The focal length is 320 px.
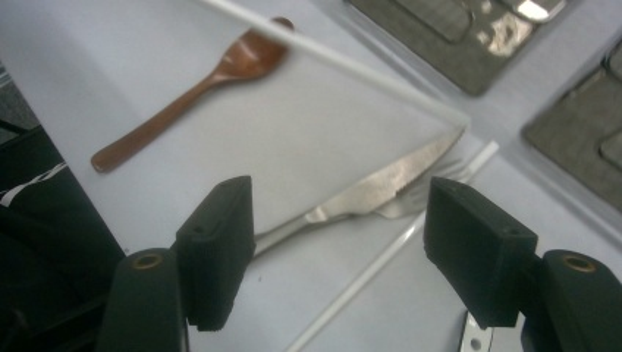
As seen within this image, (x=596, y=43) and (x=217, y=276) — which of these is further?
(x=596, y=43)

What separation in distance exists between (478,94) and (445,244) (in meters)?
0.197

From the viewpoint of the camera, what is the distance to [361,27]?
0.271 m

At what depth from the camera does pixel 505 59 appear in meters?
0.202

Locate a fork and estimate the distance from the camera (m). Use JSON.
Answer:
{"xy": [412, 201], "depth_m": 0.219}

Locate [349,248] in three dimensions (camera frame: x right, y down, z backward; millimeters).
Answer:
(26, 48, -210)

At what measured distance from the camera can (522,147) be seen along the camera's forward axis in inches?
9.10

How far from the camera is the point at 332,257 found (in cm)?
20.8

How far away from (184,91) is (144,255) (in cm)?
21.5

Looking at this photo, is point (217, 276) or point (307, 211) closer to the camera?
point (217, 276)

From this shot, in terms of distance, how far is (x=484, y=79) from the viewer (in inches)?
8.82

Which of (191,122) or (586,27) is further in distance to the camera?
(586,27)

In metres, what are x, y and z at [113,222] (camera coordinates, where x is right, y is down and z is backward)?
(-0.136, 0.032, -0.219)

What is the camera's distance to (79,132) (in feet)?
0.800

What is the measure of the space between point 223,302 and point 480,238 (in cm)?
6.1

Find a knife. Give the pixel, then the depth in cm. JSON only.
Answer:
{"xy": [367, 197], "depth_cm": 20.8}

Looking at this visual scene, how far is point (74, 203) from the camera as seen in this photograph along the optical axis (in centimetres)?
27.3

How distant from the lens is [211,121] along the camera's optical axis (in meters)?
0.244
